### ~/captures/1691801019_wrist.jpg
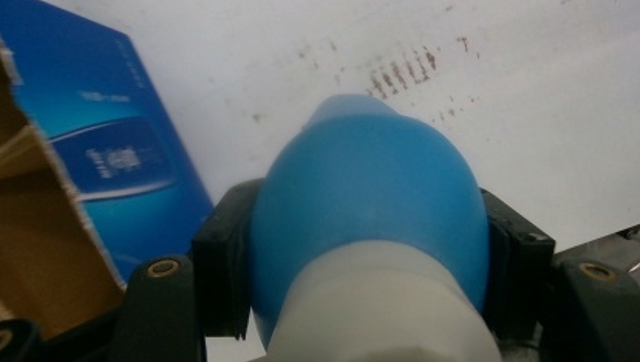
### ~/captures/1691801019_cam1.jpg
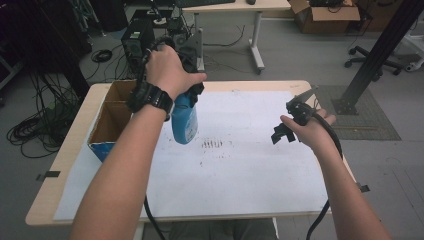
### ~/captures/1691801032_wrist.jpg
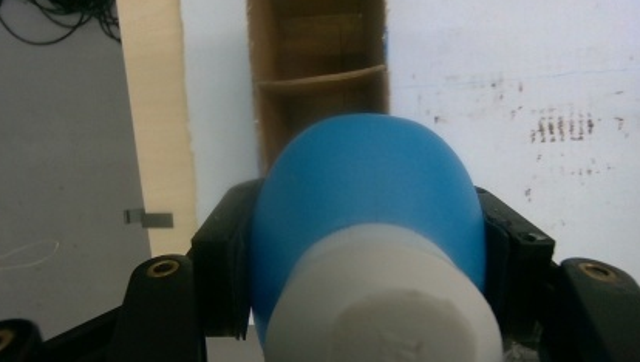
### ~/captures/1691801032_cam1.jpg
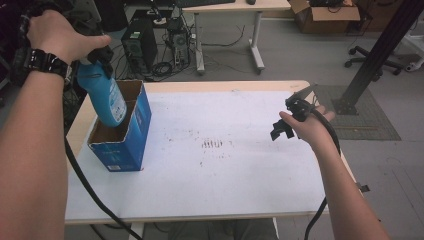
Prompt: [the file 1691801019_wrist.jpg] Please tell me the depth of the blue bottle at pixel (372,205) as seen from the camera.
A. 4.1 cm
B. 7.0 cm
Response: B. 7.0 cm

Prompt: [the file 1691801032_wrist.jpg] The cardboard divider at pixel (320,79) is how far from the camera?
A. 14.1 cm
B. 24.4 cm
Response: B. 24.4 cm

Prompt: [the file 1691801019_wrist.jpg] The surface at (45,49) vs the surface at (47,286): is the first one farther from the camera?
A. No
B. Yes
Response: A. No

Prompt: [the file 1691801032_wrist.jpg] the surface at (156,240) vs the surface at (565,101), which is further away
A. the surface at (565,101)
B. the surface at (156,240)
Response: B. the surface at (156,240)

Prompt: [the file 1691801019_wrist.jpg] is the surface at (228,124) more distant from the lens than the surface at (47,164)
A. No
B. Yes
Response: B. Yes

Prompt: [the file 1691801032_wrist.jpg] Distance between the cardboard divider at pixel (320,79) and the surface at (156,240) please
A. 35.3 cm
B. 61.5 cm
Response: A. 35.3 cm

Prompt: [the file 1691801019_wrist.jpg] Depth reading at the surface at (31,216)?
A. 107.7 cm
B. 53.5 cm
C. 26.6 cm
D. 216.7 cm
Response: C. 26.6 cm

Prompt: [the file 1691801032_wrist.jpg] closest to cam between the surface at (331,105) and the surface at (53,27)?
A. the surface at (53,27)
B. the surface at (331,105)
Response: B. the surface at (331,105)

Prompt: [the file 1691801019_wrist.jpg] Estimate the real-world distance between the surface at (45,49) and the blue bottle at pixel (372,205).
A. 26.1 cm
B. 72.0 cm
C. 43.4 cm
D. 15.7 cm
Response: A. 26.1 cm

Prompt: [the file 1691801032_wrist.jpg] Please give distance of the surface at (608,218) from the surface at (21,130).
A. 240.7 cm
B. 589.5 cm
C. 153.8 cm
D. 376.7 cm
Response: C. 153.8 cm

